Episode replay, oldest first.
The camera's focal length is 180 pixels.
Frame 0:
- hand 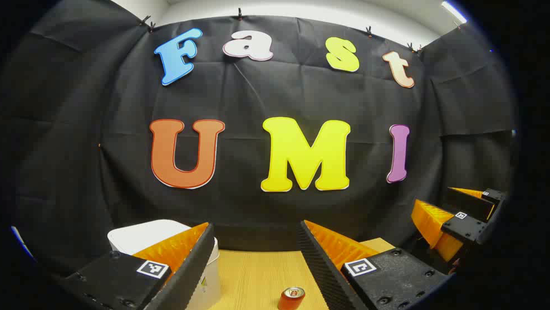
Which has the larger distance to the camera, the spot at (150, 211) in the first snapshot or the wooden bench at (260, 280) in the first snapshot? Of the pair the spot at (150, 211) in the first snapshot and the wooden bench at (260, 280) in the first snapshot, the one farther out is the spot at (150, 211) in the first snapshot.
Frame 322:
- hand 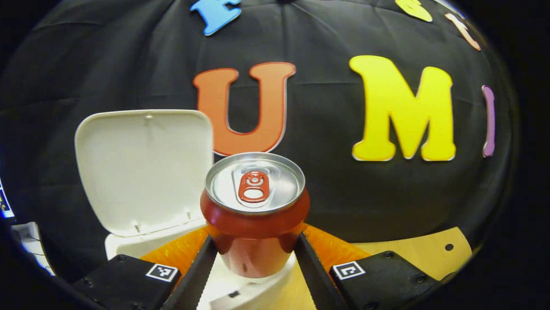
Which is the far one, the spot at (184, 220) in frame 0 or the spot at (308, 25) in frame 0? Of the spot at (184, 220) in frame 0 and the spot at (308, 25) in frame 0, the one sitting further away is the spot at (308, 25) in frame 0.
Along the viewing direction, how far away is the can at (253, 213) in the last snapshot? The can at (253, 213) in the last snapshot has a depth from the camera of 8.2 centimeters.
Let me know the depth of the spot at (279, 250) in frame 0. The spot at (279, 250) in frame 0 sits 66.9 centimeters from the camera.
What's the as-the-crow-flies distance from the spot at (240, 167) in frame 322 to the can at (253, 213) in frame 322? distance from the spot at (240, 167) in frame 322 to the can at (253, 213) in frame 322 is roughly 3.5 centimeters
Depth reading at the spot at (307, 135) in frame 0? The picture puts the spot at (307, 135) in frame 0 at a depth of 68.4 centimeters.
